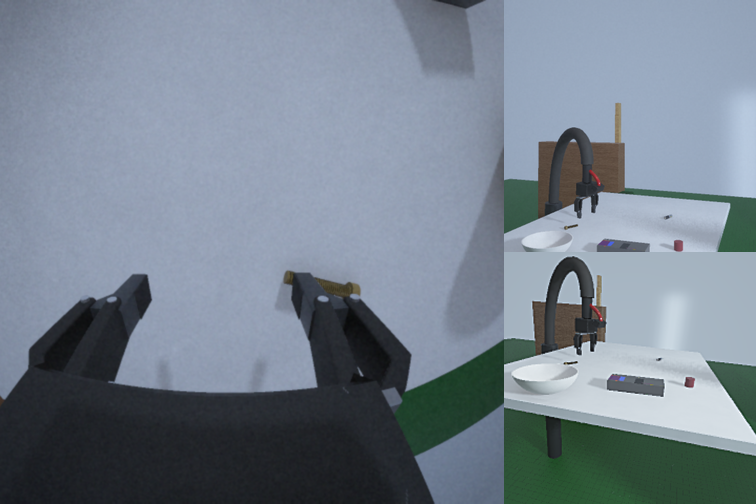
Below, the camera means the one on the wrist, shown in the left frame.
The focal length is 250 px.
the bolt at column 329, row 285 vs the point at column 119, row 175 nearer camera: point at column 119, row 175
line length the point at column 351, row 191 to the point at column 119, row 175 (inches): 6.1
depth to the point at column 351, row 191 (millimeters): 156
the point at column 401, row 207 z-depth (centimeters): 16.1
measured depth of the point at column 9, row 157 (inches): 5.1
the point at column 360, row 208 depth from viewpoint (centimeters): 16.0
